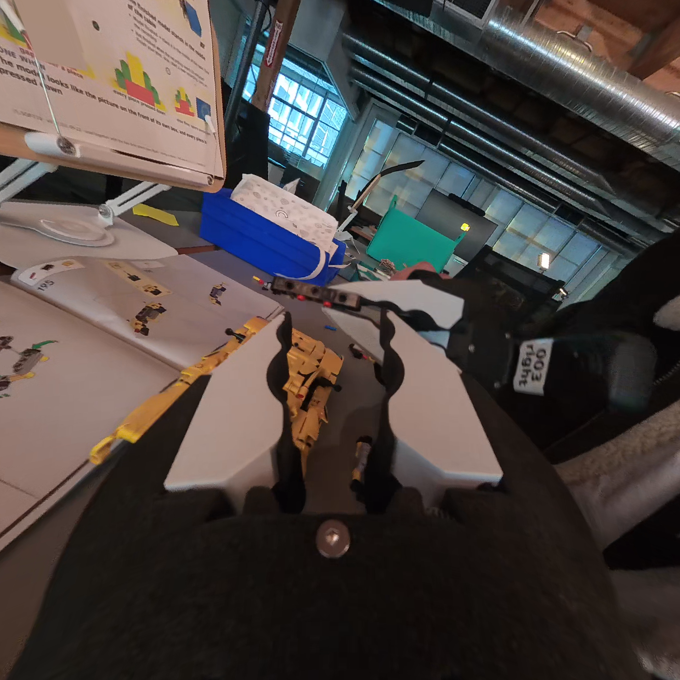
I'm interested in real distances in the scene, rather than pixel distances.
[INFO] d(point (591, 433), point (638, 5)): 455.8 centimeters
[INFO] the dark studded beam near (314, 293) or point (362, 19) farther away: point (362, 19)
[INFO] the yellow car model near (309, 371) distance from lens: 26.0 centimeters
